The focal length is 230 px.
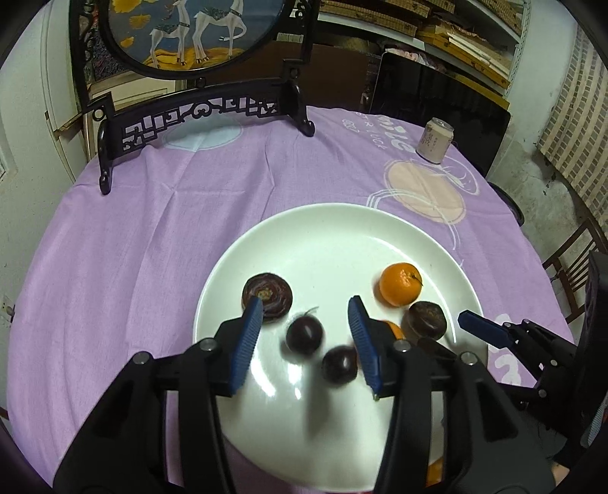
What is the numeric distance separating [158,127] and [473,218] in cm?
55.7

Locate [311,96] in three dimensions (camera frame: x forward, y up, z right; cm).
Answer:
(92.9, 66.7, 3.1)

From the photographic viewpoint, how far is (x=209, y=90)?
0.994 ft

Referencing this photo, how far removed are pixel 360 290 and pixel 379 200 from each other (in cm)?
15.0

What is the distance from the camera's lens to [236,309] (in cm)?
17.3

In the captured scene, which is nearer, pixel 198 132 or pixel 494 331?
pixel 494 331

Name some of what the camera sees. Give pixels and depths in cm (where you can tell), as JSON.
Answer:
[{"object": "blurred dark cherry", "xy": [305, 334], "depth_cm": 14.8}, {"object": "white plate", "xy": [334, 228], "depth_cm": 23.4}, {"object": "flat dark purple fruit", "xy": [268, 298]}]

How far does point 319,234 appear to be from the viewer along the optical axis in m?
0.23

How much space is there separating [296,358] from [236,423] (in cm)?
7.0

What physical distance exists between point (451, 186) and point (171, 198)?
46.3 centimetres

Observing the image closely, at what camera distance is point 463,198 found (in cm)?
35.2

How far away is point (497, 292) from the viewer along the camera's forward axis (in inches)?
9.19

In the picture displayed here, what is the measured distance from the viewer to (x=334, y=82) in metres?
0.89

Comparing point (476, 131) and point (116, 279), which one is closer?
point (116, 279)

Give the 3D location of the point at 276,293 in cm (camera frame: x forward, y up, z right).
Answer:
(17.2, -4.0, -2.1)

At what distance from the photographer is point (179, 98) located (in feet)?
0.93

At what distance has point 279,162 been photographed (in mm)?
331
